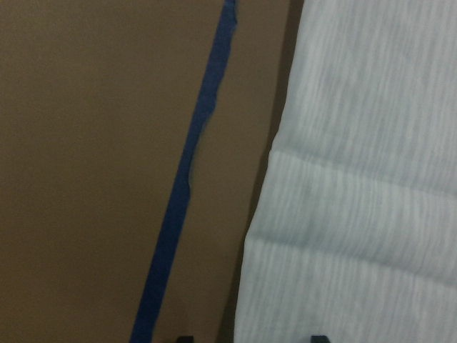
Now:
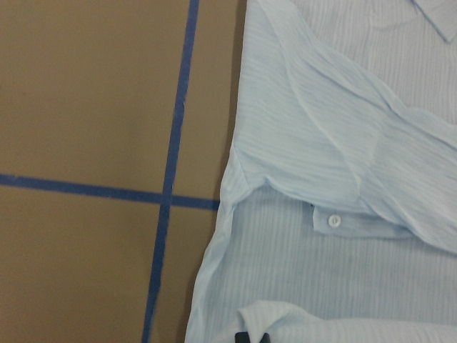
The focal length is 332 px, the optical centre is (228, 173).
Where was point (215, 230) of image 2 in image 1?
out of view
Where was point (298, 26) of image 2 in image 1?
out of view
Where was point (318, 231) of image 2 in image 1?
out of view
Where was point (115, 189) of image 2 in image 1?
out of view
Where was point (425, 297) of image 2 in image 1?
out of view
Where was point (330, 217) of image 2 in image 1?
out of view
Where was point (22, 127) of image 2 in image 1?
out of view
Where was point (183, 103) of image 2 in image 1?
out of view
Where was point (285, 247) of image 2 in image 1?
out of view
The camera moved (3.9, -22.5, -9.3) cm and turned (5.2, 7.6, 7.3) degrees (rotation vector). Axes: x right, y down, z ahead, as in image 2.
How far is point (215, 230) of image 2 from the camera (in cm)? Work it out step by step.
Match in image 1: out of view, so can't triangulate
Estimated depth ≈ 29.9 cm
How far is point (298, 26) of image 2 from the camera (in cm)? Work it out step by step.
Match in image 1: out of view, so can't triangulate
Estimated depth ≈ 36.0 cm
